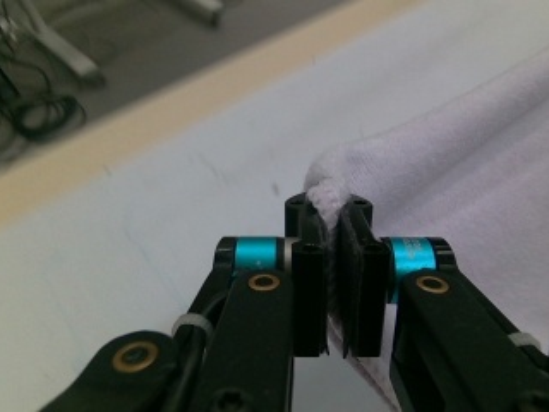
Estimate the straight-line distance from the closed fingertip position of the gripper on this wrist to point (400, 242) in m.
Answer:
0.03

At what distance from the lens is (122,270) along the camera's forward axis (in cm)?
22.6

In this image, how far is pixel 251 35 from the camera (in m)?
1.52

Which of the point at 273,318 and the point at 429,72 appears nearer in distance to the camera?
the point at 273,318

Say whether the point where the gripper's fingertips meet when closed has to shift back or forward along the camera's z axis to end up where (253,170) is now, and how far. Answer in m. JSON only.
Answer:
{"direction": "forward", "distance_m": 0.153}

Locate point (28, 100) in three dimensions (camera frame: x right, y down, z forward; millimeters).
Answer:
(-861, -370, 1328)

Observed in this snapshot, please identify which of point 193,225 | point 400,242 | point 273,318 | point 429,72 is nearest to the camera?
point 273,318

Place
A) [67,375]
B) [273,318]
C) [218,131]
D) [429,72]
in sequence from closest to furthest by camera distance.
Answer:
1. [273,318]
2. [67,375]
3. [218,131]
4. [429,72]

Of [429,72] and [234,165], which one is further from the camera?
[429,72]

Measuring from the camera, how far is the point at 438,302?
0.07 meters

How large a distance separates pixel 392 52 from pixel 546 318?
25.4 centimetres

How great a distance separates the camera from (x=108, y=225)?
245mm

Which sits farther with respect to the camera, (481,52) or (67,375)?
(481,52)

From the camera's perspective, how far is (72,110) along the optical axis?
1.30m

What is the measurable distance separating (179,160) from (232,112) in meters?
0.06

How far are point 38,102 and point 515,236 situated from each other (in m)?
1.52

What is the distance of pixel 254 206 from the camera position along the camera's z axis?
0.812 ft

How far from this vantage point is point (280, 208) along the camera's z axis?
0.25 meters

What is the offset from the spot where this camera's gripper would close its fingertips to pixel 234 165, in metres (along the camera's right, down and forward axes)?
(-0.043, -0.036, 0.156)

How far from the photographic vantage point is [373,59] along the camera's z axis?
33.5cm

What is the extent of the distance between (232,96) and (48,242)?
17.8 centimetres

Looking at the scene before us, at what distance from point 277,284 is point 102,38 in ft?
5.85

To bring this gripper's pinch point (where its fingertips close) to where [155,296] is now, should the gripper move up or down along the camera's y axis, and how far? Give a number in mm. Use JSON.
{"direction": "down", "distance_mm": 44}

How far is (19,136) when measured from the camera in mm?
1237

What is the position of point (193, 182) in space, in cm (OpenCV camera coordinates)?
(-5.6, -1.6, 26.2)

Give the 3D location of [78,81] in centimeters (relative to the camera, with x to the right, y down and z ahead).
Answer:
(-72.3, -45.9, 139.3)

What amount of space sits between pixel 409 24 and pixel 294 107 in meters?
0.17
